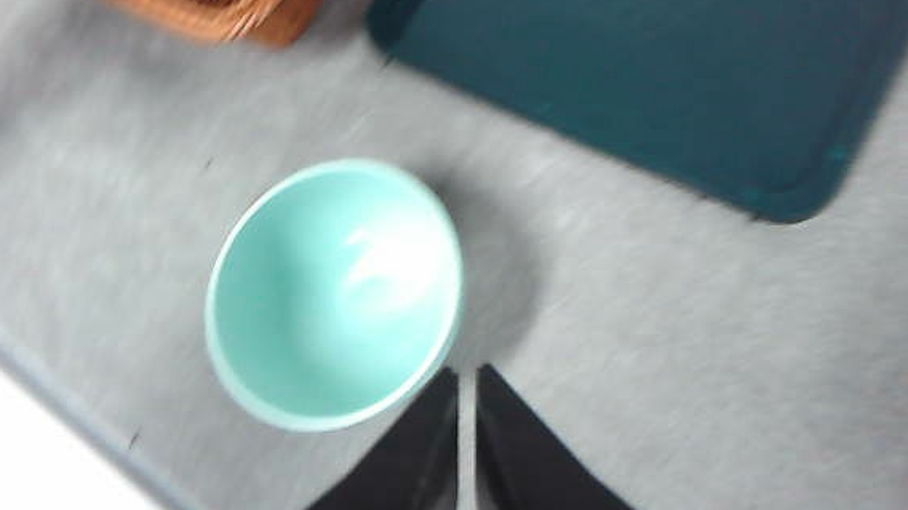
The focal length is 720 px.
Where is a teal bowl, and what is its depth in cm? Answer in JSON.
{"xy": [334, 294], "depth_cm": 37.5}
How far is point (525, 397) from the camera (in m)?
0.333
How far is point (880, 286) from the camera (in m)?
0.306
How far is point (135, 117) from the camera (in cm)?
45.9
